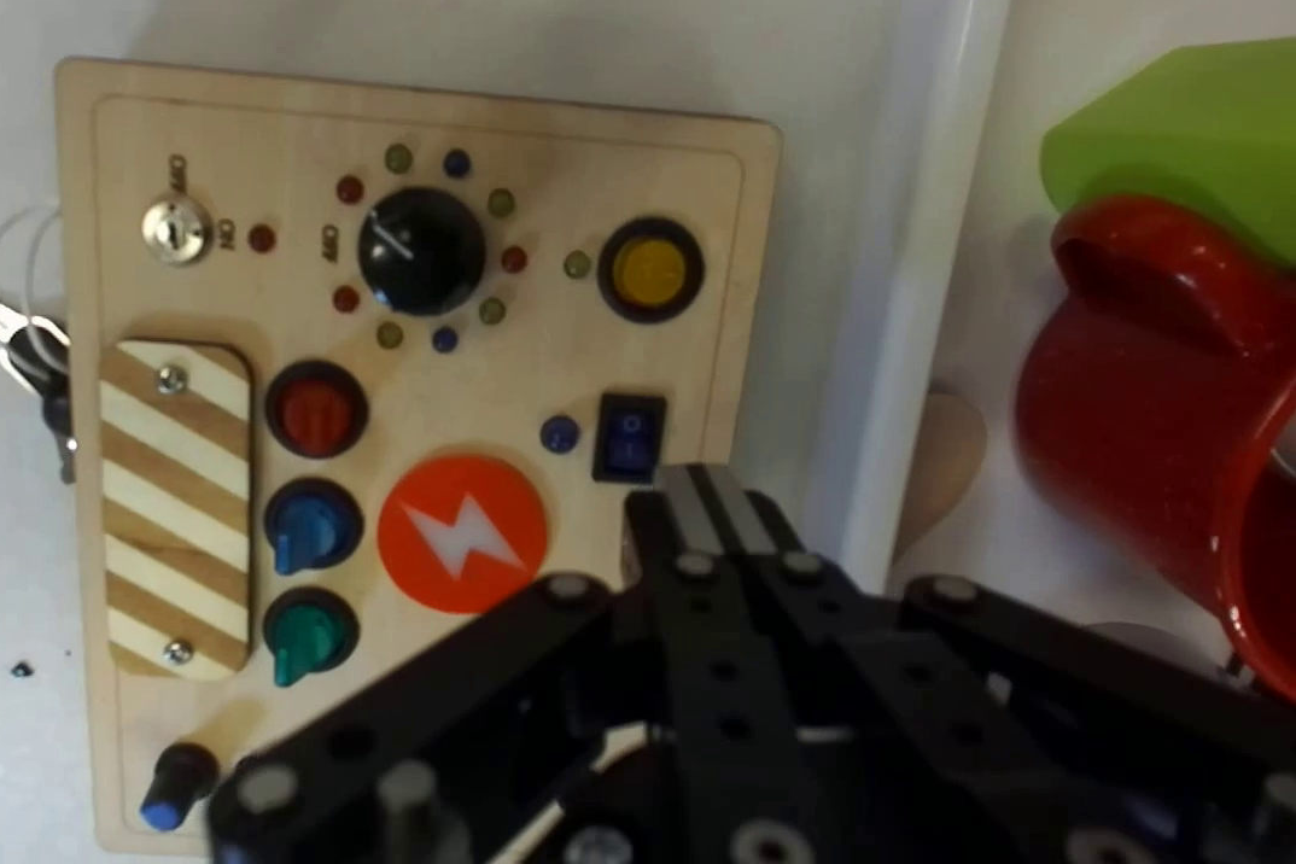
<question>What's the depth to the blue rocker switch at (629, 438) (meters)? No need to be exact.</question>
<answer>Maybe 0.20m.</answer>
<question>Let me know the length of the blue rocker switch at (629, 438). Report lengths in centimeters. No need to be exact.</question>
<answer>It's about 2cm long.</answer>
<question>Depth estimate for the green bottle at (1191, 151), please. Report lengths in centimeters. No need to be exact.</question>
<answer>About 17cm.</answer>
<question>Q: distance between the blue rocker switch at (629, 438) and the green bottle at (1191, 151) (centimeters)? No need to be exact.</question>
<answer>That's roughly 12cm.</answer>
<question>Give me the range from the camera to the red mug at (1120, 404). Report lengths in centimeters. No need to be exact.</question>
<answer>Close to 19cm.</answer>
